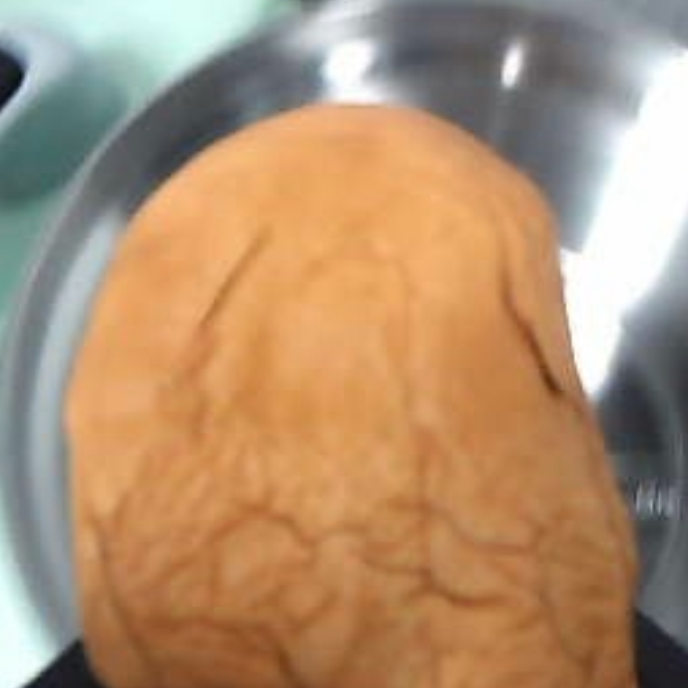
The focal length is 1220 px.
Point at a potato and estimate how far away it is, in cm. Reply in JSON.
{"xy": [353, 537], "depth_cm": 8.6}
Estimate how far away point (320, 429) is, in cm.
8.9
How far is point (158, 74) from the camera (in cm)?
28.9
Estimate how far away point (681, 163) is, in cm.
22.8
